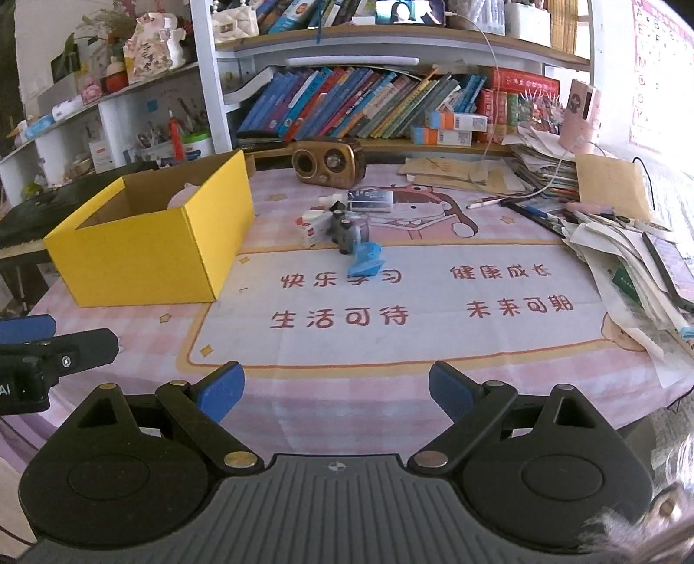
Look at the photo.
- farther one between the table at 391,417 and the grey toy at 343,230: the grey toy
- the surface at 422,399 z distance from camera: 239mm
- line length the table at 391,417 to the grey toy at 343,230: 235mm
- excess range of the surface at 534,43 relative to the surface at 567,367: 230mm
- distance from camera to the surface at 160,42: 509mm
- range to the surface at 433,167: 632mm
